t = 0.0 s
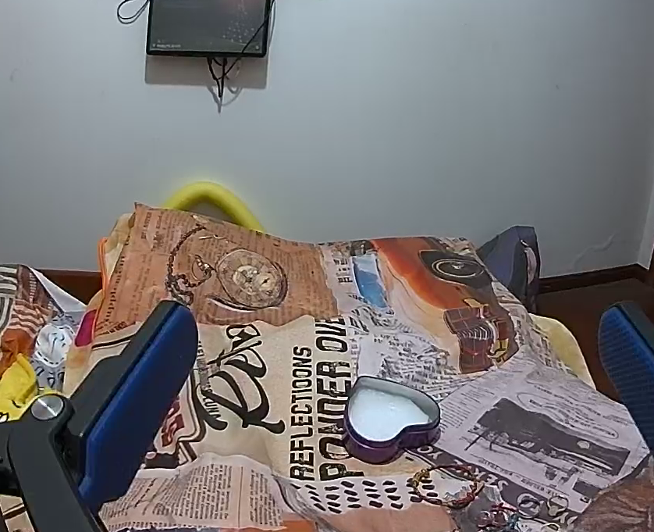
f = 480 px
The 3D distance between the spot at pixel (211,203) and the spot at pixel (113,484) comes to 1.6 m.
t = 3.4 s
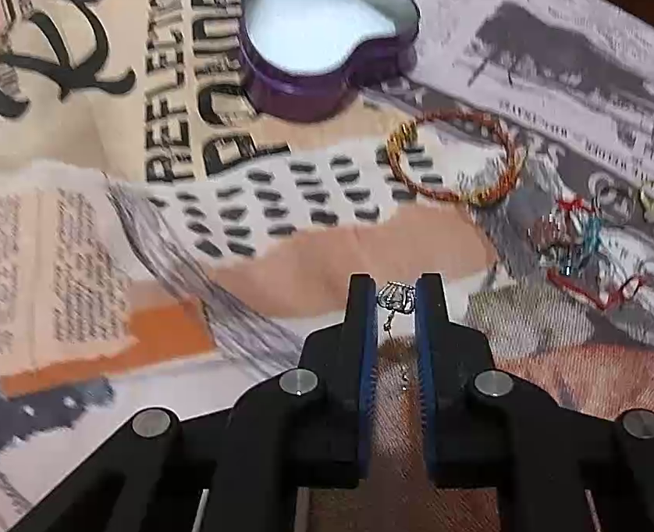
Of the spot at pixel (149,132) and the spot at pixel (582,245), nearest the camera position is the spot at pixel (582,245).
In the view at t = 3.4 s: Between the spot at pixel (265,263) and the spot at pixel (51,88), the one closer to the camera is the spot at pixel (265,263).
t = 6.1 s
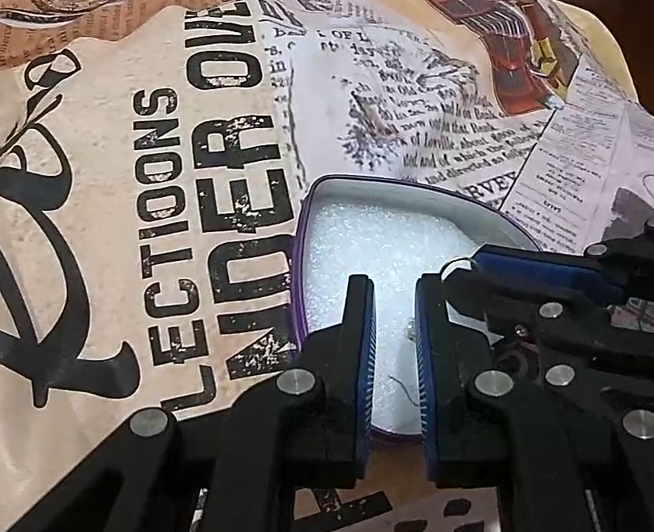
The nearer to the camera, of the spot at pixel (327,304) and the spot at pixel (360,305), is the spot at pixel (360,305).
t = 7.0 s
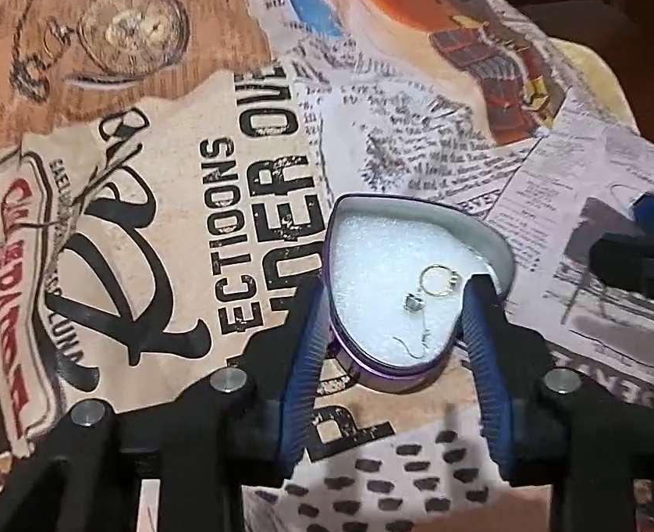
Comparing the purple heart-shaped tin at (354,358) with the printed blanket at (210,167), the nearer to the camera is the purple heart-shaped tin.
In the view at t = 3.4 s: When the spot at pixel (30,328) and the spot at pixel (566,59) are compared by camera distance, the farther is the spot at pixel (566,59).
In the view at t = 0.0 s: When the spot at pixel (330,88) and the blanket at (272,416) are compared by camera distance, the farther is the spot at pixel (330,88).
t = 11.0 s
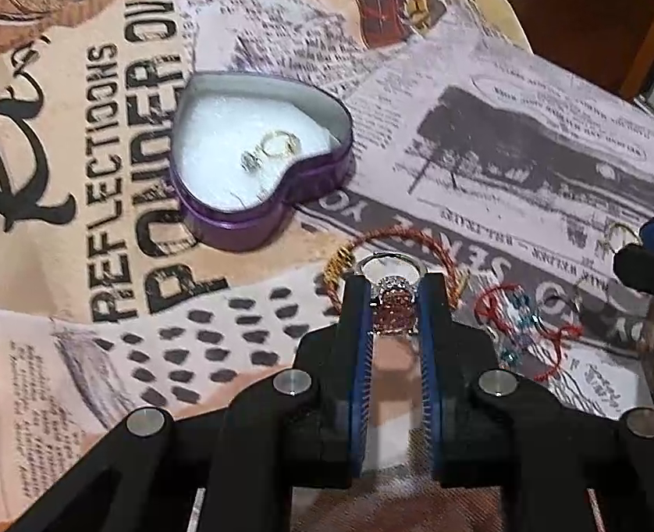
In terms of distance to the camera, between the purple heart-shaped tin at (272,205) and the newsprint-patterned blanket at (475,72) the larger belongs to the newsprint-patterned blanket.
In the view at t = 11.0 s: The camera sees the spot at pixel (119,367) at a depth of 0.2 m.
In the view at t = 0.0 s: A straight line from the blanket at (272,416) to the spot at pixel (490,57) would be 1.6 m long.
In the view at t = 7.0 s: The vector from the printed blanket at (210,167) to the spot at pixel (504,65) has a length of 0.3 m.
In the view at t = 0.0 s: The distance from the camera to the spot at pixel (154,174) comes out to 1.6 m.
